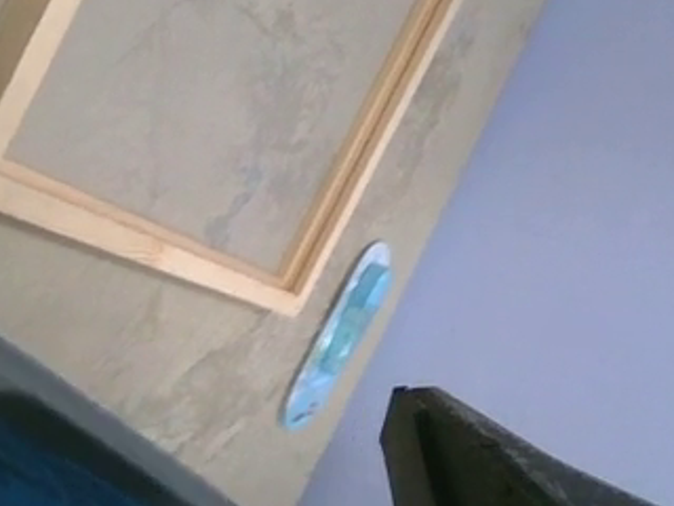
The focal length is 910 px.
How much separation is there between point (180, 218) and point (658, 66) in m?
0.527

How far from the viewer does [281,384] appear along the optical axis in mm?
703

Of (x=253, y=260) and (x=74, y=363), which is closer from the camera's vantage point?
(x=74, y=363)

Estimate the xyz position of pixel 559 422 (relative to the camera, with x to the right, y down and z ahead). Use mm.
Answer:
(188, 147, 823)

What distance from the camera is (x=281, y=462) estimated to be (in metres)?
0.777

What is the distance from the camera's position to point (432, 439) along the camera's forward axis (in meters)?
0.131

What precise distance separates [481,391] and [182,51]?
520mm

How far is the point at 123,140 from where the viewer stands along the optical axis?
16.28 inches

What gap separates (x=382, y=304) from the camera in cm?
83.4

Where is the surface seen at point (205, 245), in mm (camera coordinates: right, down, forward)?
(-77, -4, 518)

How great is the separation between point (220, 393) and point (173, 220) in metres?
0.176

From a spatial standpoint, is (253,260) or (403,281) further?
(403,281)

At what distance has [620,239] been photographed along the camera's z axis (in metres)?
0.829

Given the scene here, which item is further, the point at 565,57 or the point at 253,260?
the point at 565,57

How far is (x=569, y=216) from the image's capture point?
84.6cm

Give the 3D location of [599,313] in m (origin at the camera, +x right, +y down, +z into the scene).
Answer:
(0.221, 0.052, 0.826)

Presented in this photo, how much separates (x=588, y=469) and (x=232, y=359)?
0.363 metres

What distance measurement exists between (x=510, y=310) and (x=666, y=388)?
14.0 cm

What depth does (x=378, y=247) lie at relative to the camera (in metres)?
0.741

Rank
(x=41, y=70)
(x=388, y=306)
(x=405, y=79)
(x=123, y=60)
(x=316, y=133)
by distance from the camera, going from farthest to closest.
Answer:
(x=388, y=306), (x=405, y=79), (x=316, y=133), (x=123, y=60), (x=41, y=70)

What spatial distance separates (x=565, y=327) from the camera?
2.732 ft

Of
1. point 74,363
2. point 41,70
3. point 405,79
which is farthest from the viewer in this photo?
point 405,79

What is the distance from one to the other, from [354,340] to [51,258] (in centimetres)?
38.0
